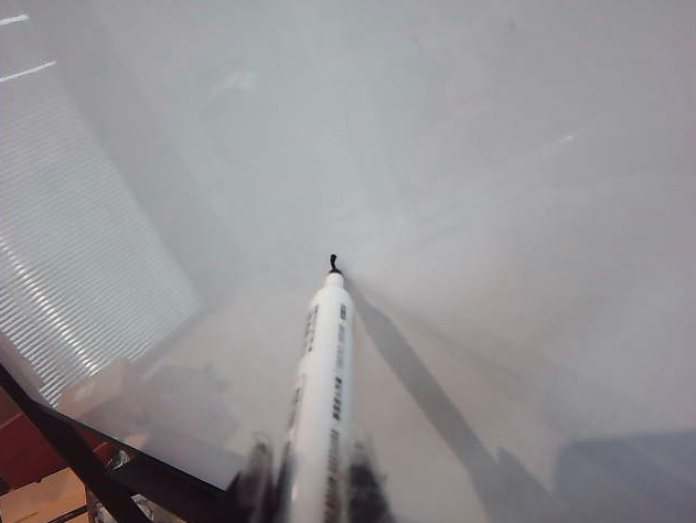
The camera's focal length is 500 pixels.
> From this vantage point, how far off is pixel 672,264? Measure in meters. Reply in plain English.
Measured from the camera, pixel 672,264 is 0.113 m away.
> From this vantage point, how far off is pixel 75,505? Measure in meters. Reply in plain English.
Measured from the camera, pixel 75,505 is 1.526 m away.
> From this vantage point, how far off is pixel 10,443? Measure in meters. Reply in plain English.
Measured from the camera, pixel 10,443 is 1.620 m away.
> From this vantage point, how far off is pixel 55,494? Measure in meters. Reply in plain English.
Measured from the camera, pixel 55,494 is 1.592 m away.
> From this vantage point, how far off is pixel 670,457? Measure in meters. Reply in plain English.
Measured from the camera, pixel 670,457 is 0.139 m away.
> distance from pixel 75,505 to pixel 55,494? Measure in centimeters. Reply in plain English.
Between pixel 75,505 and pixel 55,494, the distance is 11.9 cm.
